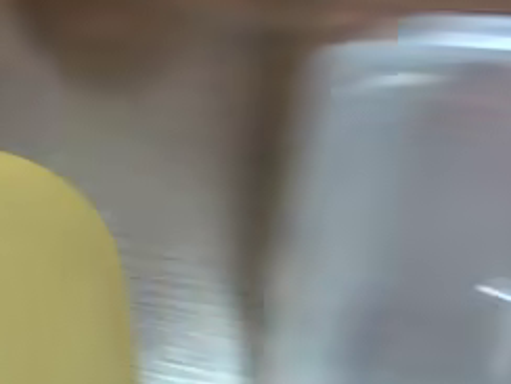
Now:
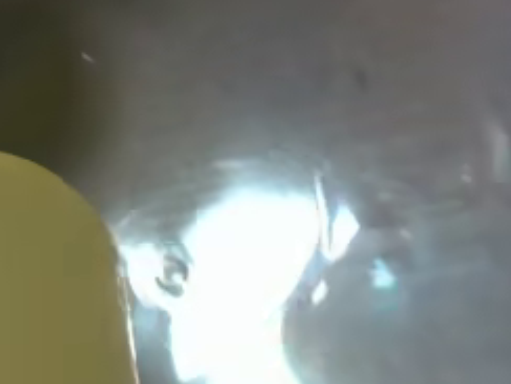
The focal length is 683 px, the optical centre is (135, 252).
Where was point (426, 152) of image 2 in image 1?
out of view
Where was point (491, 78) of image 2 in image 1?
out of view
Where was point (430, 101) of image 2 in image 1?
out of view
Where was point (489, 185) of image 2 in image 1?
out of view
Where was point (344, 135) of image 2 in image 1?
out of view
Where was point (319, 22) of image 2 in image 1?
out of view
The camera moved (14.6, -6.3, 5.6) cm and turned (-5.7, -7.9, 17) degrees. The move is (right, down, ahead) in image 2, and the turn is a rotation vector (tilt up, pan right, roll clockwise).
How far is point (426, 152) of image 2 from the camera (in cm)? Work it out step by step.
In image 1: out of view, so can't triangulate
Estimated depth ≈ 16.1 cm
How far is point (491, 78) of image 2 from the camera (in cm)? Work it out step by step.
In image 1: out of view, so can't triangulate
Estimated depth ≈ 15.3 cm
